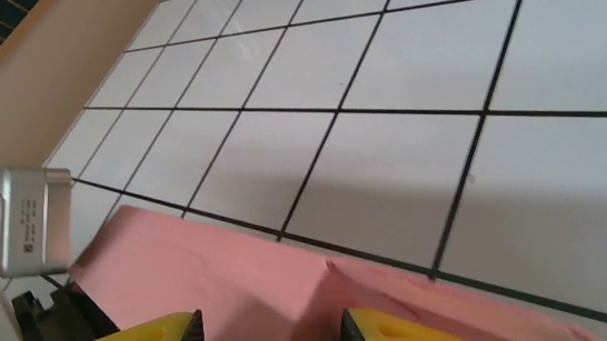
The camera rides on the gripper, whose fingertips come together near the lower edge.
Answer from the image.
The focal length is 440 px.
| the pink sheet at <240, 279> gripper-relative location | left: 0.7 centimeters, up: 0.2 centimeters and forward: 1.5 centimeters |
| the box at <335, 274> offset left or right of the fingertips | right: 1.3 centimeters |
